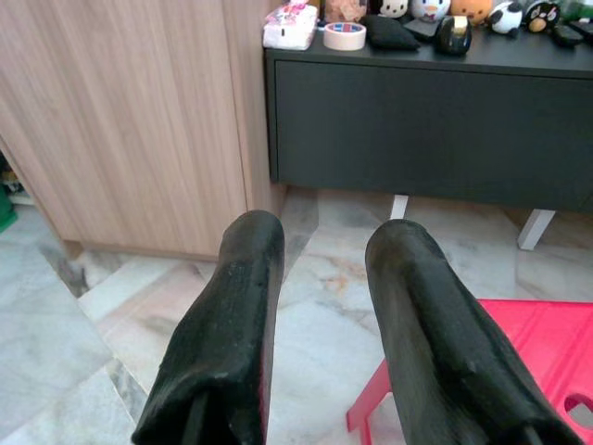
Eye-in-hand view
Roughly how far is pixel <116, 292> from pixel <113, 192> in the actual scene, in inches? 11.5 inches
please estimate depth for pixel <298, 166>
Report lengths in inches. 38.4 inches
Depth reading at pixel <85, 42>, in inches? 26.1 inches
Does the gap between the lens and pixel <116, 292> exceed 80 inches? No
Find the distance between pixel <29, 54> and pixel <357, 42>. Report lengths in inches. 25.2 inches
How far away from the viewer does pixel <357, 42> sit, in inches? 31.8 inches
